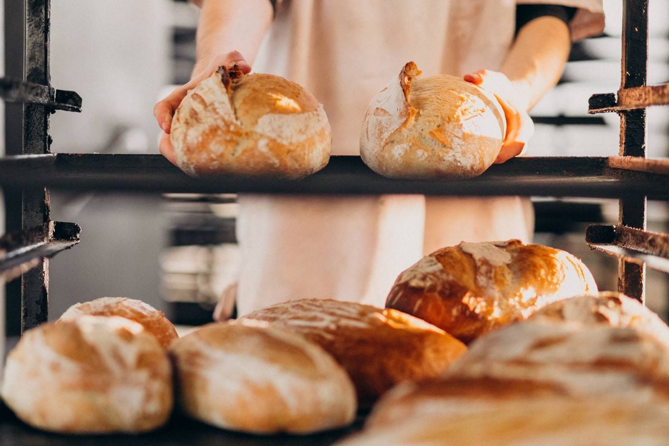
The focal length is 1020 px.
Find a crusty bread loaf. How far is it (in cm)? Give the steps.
Location: (368, 341)
Opposite edges: (250, 313), (449, 365)
Size in pixels = sqrt((449 - 250)**2 + (365 - 313)**2) = 206 px
Real size ~ 23.0 cm
Distance = focal length * real size / size in pixels = 1020 * 23.0 / 206 = 113.9 cm
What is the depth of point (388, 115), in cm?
138.7
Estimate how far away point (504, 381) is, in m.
0.962
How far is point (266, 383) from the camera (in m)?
1.022
